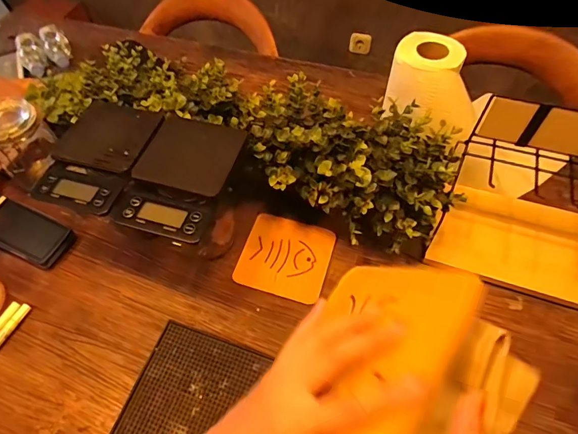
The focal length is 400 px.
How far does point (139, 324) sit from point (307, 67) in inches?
28.49

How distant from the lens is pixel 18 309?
1.976ft

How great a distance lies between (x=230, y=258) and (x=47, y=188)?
295 millimetres

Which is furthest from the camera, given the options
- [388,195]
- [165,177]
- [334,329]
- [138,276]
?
[138,276]

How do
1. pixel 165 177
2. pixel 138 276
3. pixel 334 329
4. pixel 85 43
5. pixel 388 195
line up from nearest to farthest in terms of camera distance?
pixel 334 329 → pixel 165 177 → pixel 388 195 → pixel 138 276 → pixel 85 43

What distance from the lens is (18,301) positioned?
24.46 inches

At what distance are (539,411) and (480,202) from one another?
325 mm

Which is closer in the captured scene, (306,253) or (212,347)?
(212,347)

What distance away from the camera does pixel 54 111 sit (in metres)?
0.707

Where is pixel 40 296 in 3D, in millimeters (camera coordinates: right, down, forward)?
(-419, 133, 634)

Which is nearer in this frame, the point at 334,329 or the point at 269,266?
the point at 334,329

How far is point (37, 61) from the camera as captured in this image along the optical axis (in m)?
0.959

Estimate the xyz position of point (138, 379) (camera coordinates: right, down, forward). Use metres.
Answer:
(-0.215, 0.232, 0.552)

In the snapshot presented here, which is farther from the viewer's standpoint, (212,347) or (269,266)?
(269,266)

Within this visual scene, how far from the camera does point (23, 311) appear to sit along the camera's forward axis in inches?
23.80

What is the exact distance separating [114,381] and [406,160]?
52.7 cm

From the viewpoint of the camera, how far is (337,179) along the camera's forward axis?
0.592 m

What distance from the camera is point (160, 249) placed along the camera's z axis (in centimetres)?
68.3

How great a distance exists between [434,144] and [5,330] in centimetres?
70.6

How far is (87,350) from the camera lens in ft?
1.903

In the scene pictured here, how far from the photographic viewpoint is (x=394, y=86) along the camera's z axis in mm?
643

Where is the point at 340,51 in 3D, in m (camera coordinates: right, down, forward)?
(0.209, -0.683, 1.670)

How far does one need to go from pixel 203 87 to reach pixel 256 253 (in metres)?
0.283
